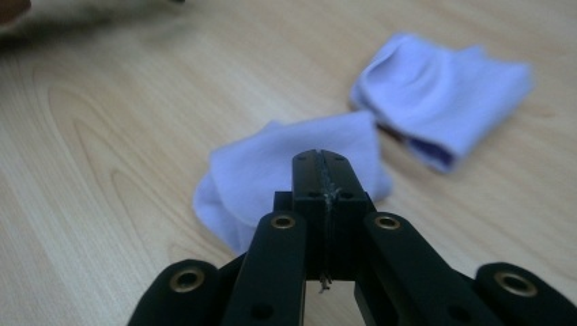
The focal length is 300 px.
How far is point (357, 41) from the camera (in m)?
0.226
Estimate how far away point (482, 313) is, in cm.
4.6
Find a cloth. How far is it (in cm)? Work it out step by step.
Location: (440, 93)
Edges: (388, 41), (492, 127)
Size in the image = sqrt((492 - 388)**2 + (127 - 41)**2) = 135 px
Actual size ~ 8.1 cm
Distance from the camera = focal length * actual size / size in the image = 300 * 8.1 / 135 = 18.0 cm
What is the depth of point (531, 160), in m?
0.174
